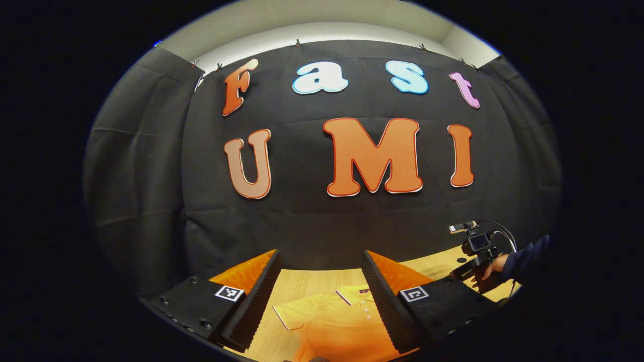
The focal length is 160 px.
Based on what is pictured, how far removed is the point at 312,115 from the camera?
0.591 meters

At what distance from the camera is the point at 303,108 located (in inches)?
23.42

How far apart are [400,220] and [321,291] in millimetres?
439

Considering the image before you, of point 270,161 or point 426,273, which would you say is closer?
point 426,273

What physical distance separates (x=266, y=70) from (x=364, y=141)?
660 millimetres

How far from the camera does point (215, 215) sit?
65.3cm

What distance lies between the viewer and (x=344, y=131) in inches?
21.81

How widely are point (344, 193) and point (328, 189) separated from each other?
0.061m

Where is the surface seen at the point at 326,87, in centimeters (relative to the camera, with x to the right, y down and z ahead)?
(2.6, -47.3, 58.3)

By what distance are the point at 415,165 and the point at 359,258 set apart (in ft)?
1.576

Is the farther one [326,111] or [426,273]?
[326,111]

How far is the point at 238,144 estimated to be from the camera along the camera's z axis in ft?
2.090

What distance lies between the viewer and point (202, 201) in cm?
65.7

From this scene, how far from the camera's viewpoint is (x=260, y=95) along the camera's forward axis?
0.623 m

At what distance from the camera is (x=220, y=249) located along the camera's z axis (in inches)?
25.97

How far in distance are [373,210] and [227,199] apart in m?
0.634

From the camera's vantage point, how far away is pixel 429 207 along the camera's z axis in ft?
1.698

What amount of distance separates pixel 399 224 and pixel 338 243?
258mm

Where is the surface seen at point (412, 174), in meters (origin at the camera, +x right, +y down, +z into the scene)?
(0.332, -0.035, 0.516)

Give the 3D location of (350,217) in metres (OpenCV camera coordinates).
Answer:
(0.110, 0.144, 0.576)
